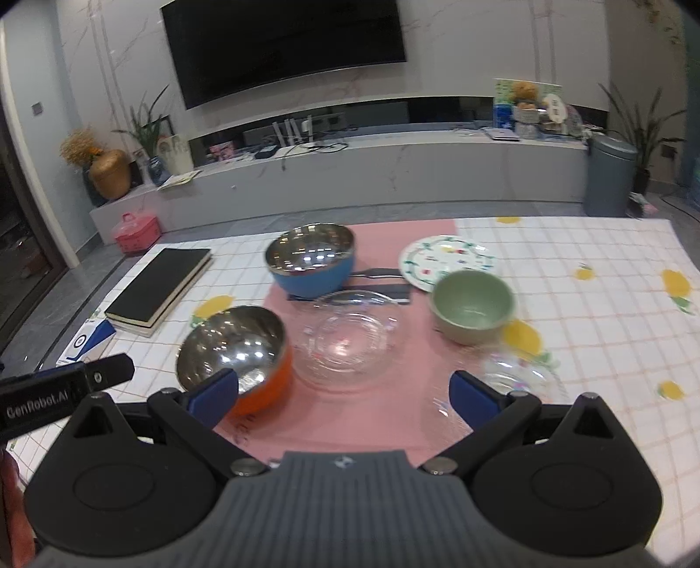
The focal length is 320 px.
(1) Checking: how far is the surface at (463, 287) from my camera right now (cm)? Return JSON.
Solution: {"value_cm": 37.5}
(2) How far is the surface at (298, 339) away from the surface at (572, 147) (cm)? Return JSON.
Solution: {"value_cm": 156.5}
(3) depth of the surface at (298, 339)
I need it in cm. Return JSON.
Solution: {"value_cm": 40.8}
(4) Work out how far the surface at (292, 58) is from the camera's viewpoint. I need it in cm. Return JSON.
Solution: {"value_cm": 125.8}
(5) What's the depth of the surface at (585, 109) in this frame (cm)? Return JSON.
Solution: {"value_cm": 120.4}
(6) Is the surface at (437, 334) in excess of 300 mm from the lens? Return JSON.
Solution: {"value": true}
